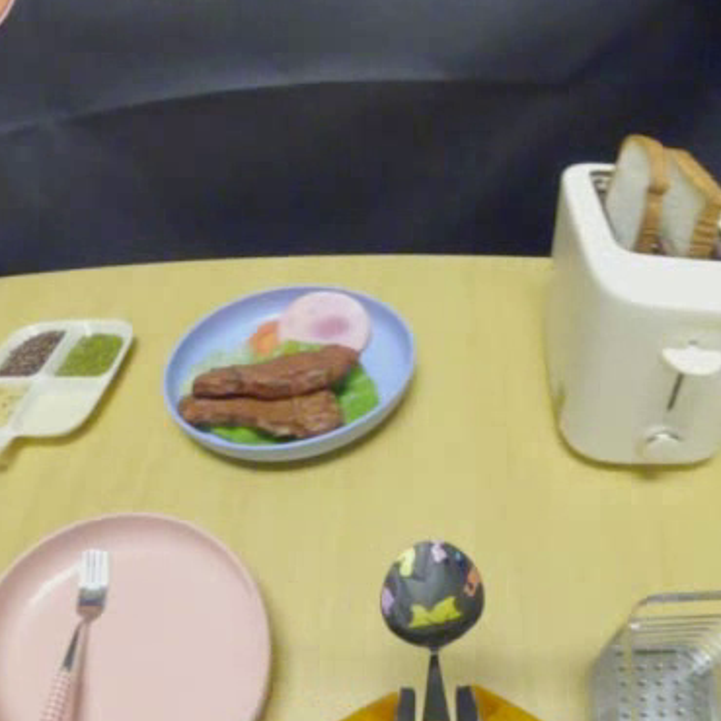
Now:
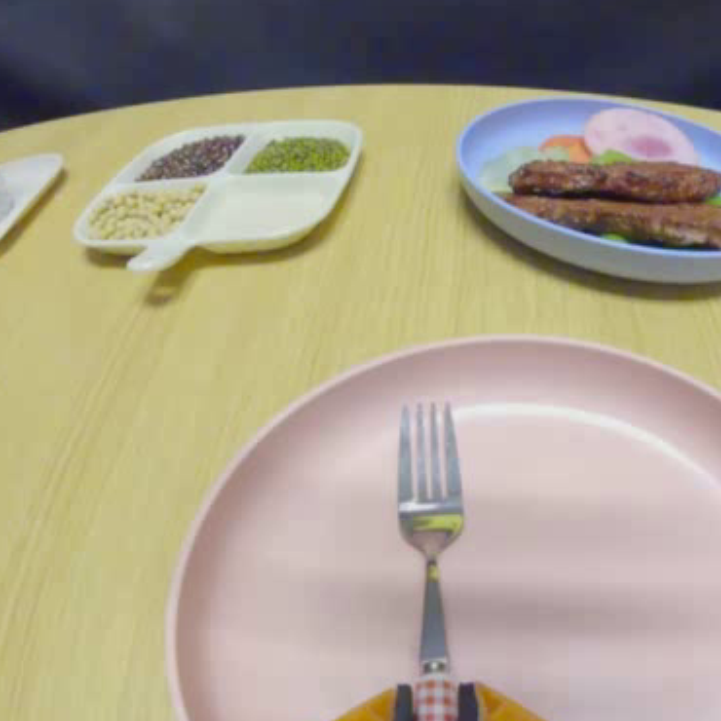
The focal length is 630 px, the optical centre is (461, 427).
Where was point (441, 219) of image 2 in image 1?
[162, 409]
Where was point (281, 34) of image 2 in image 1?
[120, 207]
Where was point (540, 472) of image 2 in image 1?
[142, 591]
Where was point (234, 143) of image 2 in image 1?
[57, 339]
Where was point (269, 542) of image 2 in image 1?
[24, 617]
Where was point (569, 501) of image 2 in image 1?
[151, 608]
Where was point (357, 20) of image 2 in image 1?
[173, 193]
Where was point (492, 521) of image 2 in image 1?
[114, 615]
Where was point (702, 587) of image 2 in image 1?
[204, 661]
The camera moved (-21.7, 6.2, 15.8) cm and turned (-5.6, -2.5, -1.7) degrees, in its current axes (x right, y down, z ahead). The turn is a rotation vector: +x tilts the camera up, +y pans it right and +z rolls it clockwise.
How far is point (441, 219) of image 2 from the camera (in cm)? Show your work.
Match in image 1: (162, 409)
Lens distortion: too large to triangulate
Estimated depth ≈ 32.9 cm
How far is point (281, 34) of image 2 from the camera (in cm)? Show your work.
Match in image 1: (120, 207)
Lens distortion: too large to triangulate
Estimated depth ≈ 50.7 cm
